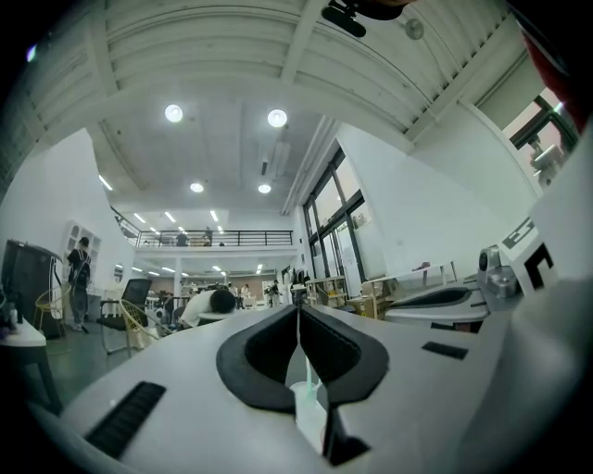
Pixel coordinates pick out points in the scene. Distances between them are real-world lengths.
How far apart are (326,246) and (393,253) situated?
272.8cm

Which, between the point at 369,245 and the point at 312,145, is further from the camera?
the point at 312,145

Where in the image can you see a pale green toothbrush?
(307, 372)

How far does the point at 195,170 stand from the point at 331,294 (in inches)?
236.32

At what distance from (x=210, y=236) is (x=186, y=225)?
1544 millimetres

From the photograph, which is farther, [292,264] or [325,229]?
[292,264]

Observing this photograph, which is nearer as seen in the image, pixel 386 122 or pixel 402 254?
pixel 386 122

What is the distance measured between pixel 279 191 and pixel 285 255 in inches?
114.30

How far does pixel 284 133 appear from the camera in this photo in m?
3.734

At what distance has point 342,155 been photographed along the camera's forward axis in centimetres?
361.8

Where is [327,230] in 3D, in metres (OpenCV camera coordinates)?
(0.996, -0.200, 4.543)

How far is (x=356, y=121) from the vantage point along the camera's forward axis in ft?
3.951

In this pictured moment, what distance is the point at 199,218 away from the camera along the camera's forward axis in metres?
5.736

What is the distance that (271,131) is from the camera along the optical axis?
367.9 centimetres

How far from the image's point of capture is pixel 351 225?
3.458 meters

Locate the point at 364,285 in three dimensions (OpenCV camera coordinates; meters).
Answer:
(1.105, 0.802, 2.104)

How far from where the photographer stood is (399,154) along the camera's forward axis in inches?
69.68

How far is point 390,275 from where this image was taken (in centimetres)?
201.7
